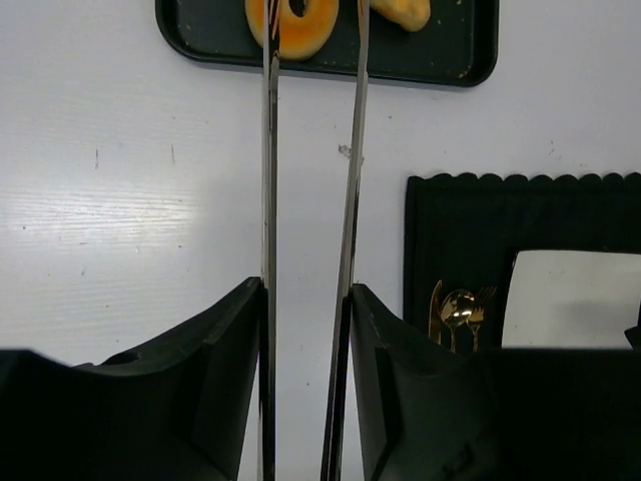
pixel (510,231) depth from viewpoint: 45.6 centimeters
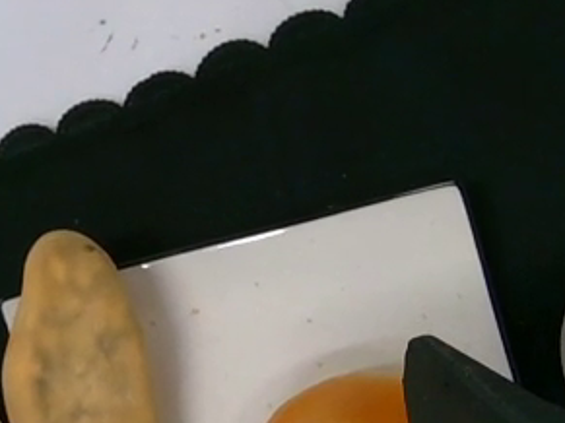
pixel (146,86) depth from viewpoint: 37.4 centimeters
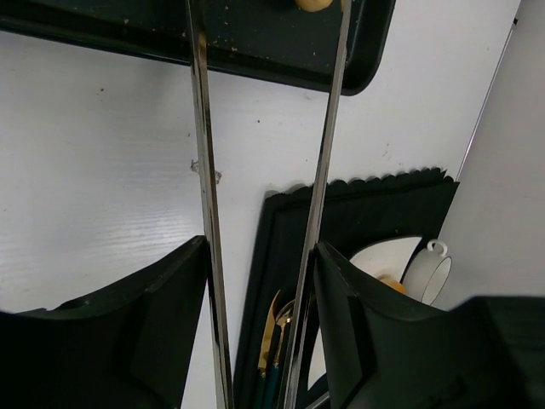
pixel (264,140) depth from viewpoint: 28.1 centimeters
